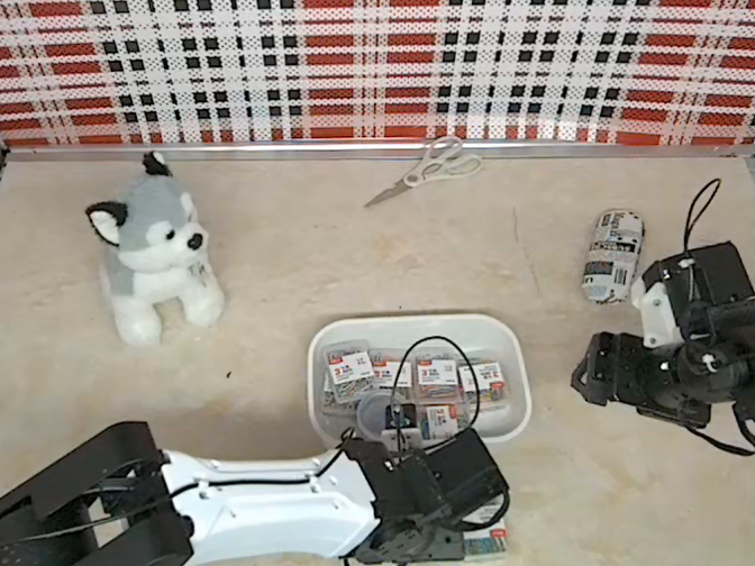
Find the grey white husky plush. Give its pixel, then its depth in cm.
(154, 262), 91.7 cm
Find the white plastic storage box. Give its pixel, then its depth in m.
(462, 374), 0.969 m
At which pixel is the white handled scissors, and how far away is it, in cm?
(444, 156), 122.6 cm
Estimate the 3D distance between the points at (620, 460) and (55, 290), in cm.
73.0
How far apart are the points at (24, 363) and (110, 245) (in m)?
0.233
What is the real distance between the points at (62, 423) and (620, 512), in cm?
64.3
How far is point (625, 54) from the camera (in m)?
1.177
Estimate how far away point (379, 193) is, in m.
1.178
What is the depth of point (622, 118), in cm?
125.4
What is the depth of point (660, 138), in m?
1.265
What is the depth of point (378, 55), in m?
1.179
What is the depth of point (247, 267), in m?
1.103
